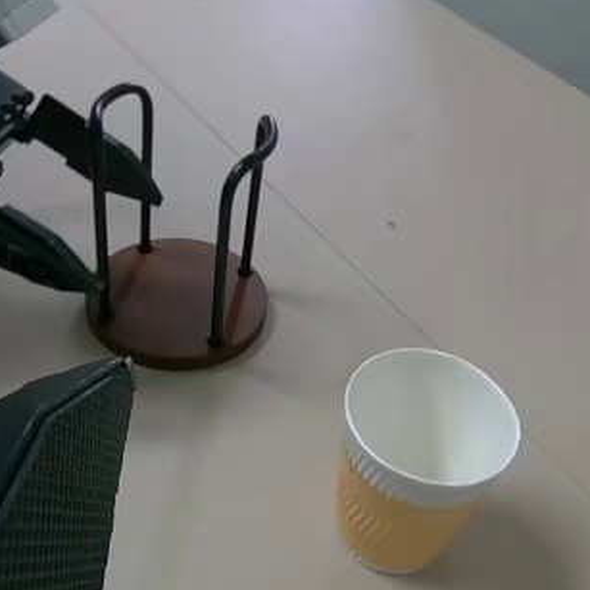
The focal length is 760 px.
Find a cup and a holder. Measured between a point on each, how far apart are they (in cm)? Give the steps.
Cup: at (435, 431), depth ~ 33.0 cm
Holder: at (152, 312), depth ~ 42.4 cm
Gap across the image ~ 15.3 cm
Depth gap = 42.4 - 33.0 = 9.4 cm
Distance = sqrt(gap across the image**2 + depth gap**2) = sqrt(15.3**2 + 9.4**2) = 18.0 cm
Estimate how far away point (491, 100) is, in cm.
74.6
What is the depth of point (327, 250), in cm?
50.1
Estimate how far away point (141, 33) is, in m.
0.699
